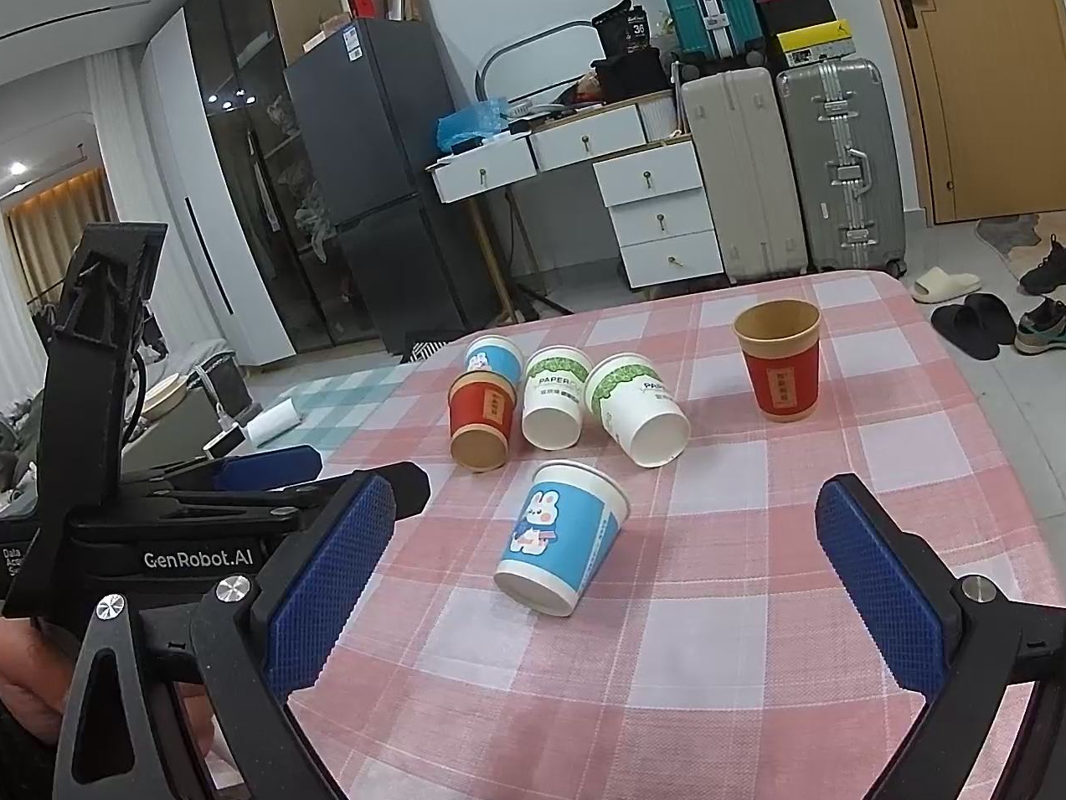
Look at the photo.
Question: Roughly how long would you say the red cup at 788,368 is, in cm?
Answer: 10.3 cm

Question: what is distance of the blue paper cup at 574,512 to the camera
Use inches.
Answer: 12.1 in

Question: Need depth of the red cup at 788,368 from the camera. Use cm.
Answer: 38.7 cm

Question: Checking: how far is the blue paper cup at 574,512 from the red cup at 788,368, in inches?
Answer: 7.9 in

